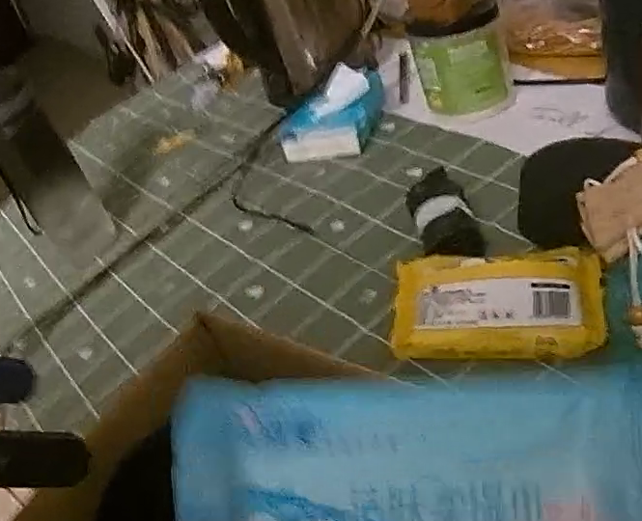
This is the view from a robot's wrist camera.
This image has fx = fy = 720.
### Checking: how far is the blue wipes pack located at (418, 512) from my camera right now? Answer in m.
About 0.140 m from the camera.

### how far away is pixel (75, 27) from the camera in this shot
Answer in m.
It's about 3.514 m away.

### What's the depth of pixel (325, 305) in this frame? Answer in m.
It's about 0.567 m away.

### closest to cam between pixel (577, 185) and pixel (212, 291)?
Should be pixel (577, 185).

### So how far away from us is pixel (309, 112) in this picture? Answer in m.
The camera is 0.756 m from pixel (309, 112).

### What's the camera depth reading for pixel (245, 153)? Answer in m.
Close to 0.806 m.

